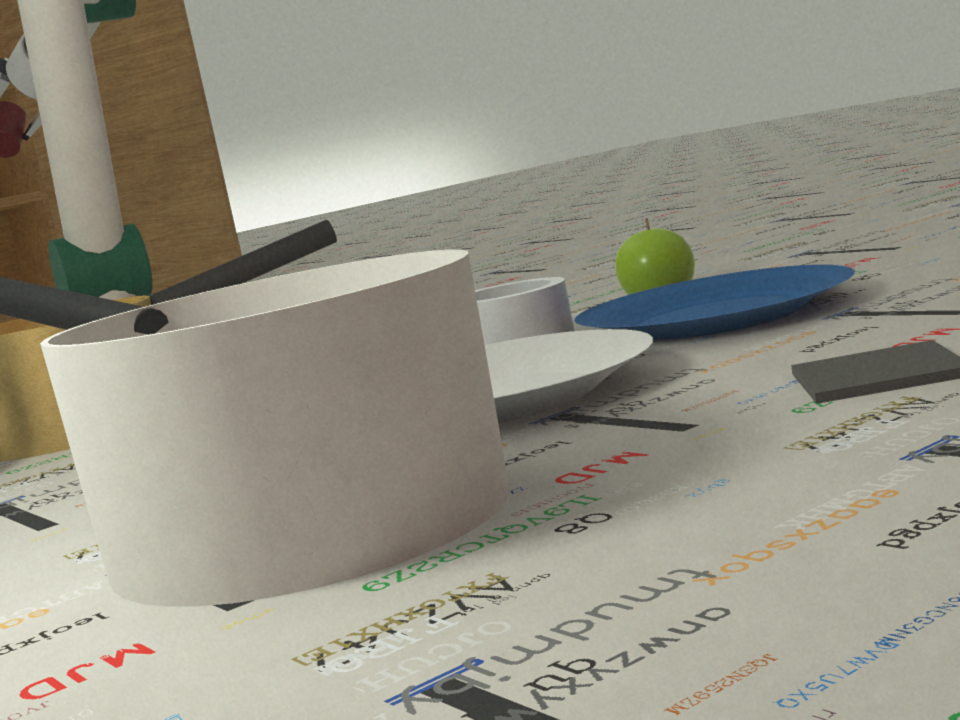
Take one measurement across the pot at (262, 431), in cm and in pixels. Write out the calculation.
Physical size ≈ 18.9 cm
Opposite edges: (69, 443), (496, 417)
Size in the image = √((496 - 69)² + (443 - 417)²) = 428 px
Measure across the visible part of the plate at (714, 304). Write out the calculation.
Physical size ≈ 18.2 cm
Opposite edges: (593, 326), (843, 281)
Size in the image = √((843 - 593)² + (326 - 281)²) = 254 px
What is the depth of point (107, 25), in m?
2.528
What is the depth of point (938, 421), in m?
0.599
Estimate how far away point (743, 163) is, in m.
3.057
